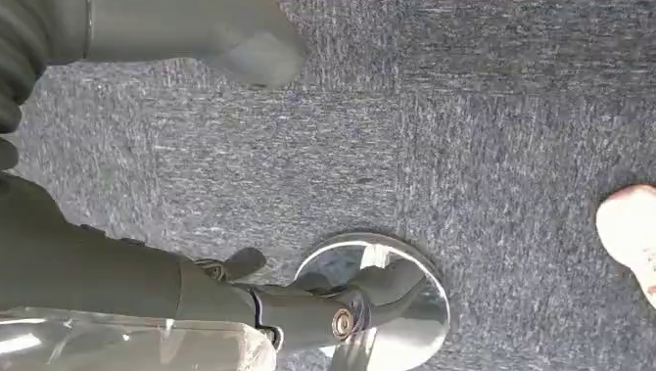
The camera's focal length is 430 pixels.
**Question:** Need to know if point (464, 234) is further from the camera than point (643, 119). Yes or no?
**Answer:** Yes.

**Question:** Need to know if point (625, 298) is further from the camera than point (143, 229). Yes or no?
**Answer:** No.

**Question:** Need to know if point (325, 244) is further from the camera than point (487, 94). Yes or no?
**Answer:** Yes.

